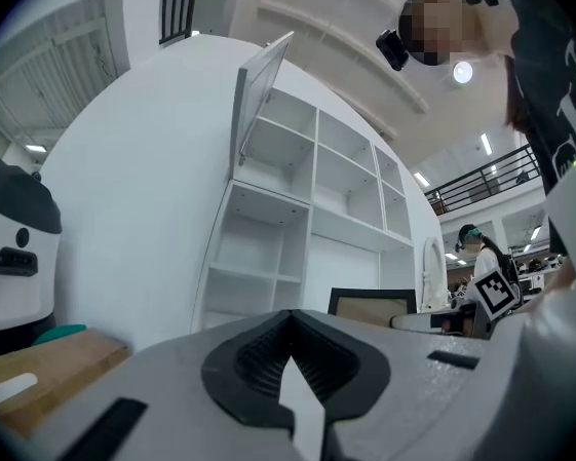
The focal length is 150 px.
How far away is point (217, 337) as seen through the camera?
6.7cm

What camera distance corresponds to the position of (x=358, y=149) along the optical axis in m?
0.925

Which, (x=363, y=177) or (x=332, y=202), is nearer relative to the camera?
(x=363, y=177)

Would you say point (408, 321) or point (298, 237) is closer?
point (408, 321)

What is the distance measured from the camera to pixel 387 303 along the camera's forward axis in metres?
0.223

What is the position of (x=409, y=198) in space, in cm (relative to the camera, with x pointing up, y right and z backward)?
(35.9, 133.0, -144.4)

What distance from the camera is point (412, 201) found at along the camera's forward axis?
1.465m

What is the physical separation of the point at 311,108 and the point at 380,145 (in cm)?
120.7

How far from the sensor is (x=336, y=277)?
2.552 ft

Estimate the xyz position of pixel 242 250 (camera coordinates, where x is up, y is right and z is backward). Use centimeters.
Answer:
(-8.0, -18.6, -61.9)

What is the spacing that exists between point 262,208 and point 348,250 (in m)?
0.571

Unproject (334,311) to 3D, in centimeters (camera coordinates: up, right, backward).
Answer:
(-15.2, 8.7, -26.4)

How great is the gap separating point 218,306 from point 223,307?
20 mm

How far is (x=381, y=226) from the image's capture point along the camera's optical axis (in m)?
0.672

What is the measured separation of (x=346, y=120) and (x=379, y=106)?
429.9 centimetres

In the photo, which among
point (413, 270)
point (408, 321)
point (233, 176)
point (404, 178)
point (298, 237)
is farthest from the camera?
point (404, 178)

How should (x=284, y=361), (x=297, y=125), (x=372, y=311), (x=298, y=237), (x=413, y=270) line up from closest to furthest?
1. (x=284, y=361)
2. (x=372, y=311)
3. (x=298, y=237)
4. (x=413, y=270)
5. (x=297, y=125)

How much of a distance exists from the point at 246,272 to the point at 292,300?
0.176 m

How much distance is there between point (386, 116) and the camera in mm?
3901

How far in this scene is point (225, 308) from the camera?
54.1cm

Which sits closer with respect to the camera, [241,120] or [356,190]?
[241,120]

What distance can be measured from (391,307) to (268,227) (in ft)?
1.833

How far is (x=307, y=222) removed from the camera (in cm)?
49.9
